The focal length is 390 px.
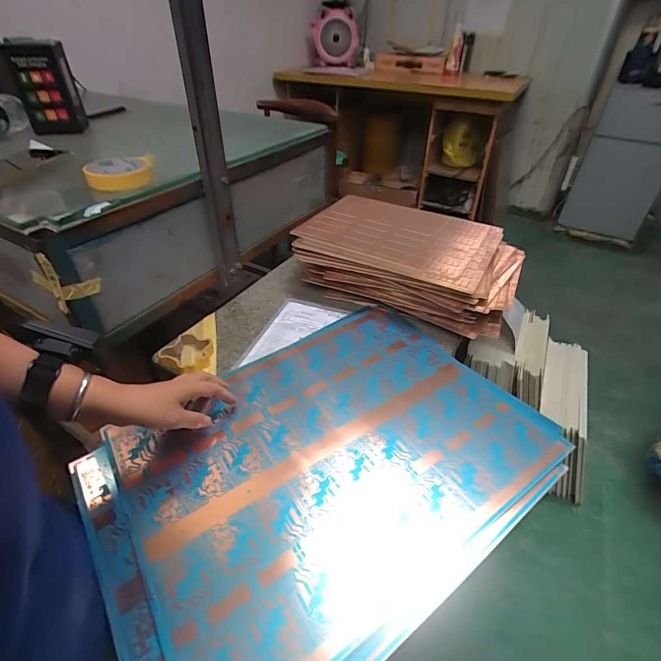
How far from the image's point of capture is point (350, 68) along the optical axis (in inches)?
76.74

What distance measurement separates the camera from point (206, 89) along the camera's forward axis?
21.46 inches

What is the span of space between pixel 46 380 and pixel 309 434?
0.298m

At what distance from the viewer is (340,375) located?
0.599 m

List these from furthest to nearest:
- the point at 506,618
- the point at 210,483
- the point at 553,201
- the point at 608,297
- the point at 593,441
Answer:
the point at 553,201, the point at 608,297, the point at 593,441, the point at 506,618, the point at 210,483

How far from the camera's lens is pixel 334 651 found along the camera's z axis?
1.113ft

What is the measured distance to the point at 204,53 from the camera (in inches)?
20.84

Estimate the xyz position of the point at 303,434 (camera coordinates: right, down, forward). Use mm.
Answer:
(-36, 138, 514)

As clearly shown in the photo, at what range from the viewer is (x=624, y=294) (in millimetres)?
1634

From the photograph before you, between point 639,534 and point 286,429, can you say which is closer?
point 286,429

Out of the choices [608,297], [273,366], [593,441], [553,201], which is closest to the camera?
[273,366]

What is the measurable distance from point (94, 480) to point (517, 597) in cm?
84.1

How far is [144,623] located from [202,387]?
0.784 ft

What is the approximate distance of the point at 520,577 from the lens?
0.839m

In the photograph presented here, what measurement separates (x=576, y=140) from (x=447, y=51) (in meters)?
0.842

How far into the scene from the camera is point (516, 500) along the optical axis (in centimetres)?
44.6

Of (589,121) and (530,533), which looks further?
(589,121)

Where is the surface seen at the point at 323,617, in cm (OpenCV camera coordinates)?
(-0.6, 26.5, 36.0)

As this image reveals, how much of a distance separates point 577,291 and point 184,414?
166.5 centimetres

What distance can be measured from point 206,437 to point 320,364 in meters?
0.200

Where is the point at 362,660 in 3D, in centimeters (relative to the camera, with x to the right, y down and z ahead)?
(2.8, 28.7, 33.9)

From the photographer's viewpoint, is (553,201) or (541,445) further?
(553,201)

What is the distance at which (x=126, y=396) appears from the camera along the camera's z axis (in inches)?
17.02
